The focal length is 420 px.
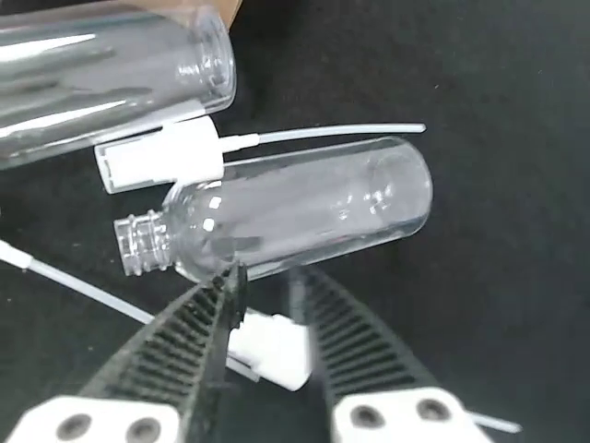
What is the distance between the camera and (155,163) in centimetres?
14.4

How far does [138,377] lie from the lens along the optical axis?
8.5cm

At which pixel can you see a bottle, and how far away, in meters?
(286, 209), 0.138 meters

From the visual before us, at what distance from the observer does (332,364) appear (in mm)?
90

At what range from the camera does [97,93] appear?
131mm

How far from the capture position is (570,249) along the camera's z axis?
224mm

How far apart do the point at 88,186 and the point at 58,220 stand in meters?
0.01

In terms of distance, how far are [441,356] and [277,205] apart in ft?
0.36

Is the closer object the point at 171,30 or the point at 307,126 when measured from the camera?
the point at 171,30

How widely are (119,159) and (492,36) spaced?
0.21m

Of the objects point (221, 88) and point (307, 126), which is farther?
point (307, 126)

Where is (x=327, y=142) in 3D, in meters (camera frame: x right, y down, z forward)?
(0.017, -0.032, 0.186)

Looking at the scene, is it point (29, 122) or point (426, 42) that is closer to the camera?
point (29, 122)

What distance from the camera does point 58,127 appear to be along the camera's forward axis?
128mm

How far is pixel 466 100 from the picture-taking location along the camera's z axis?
0.22m

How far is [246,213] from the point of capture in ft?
0.44

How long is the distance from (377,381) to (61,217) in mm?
118

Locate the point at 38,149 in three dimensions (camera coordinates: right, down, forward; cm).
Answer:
(-7.8, -2.0, 13.0)
